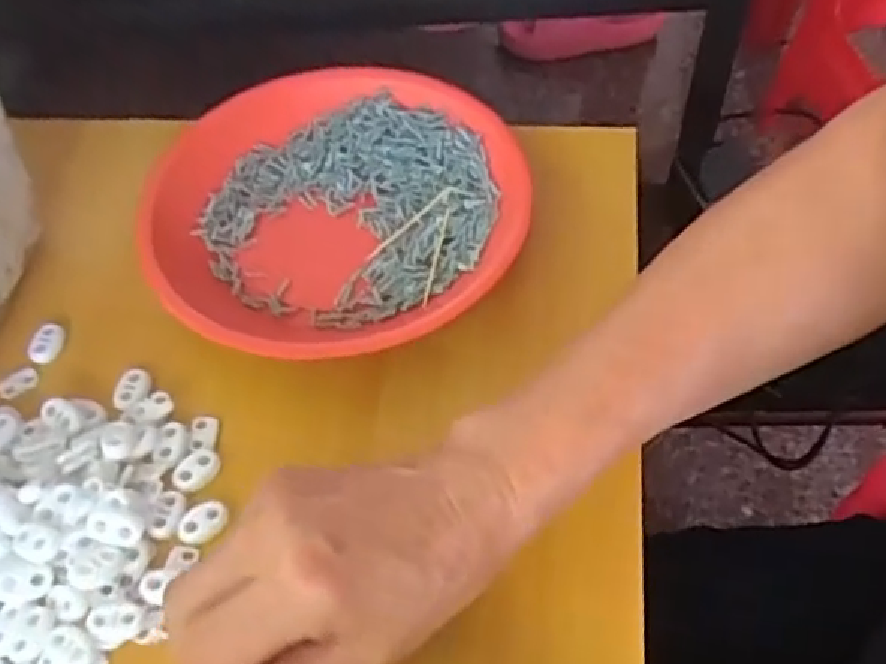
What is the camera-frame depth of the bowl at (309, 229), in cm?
46.0
